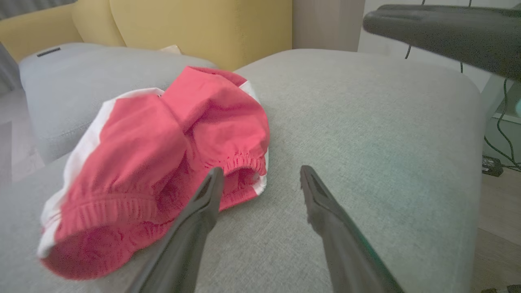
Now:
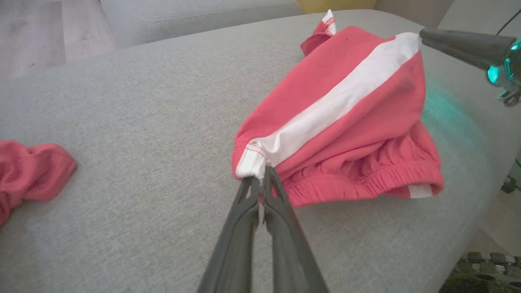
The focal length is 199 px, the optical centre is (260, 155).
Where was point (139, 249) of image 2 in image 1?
out of view
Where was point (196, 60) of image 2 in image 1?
[50, 195]
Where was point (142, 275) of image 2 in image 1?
out of view
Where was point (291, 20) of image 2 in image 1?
hidden
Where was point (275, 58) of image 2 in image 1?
hidden
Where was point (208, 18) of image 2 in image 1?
hidden
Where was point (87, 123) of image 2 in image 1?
out of view
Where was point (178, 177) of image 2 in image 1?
out of view
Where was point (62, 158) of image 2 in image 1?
out of view
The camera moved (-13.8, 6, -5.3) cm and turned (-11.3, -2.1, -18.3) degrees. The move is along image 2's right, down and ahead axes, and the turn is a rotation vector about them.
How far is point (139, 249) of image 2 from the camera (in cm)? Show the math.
Same point in image 1: out of view, so can't triangulate
Estimated depth ≈ 13.3 cm
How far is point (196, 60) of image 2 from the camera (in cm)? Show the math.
Same point in image 1: (50, 195)
Lens distortion: too large to triangulate
Estimated depth ≈ 27.3 cm
